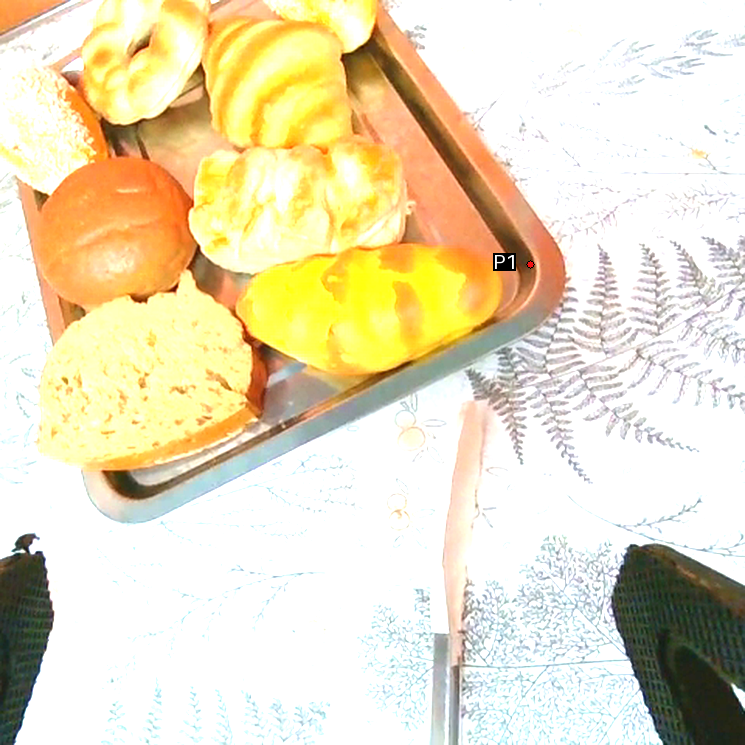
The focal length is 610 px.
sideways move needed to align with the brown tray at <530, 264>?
Right 94 mm

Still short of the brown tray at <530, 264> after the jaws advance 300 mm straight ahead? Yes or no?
No

